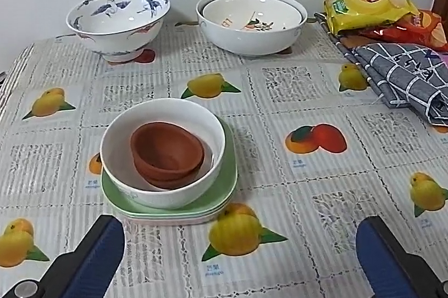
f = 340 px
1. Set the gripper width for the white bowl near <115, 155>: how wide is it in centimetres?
12.2 cm.
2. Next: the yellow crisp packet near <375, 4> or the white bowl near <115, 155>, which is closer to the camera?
The white bowl.
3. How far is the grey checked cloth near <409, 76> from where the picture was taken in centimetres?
46.1 cm.
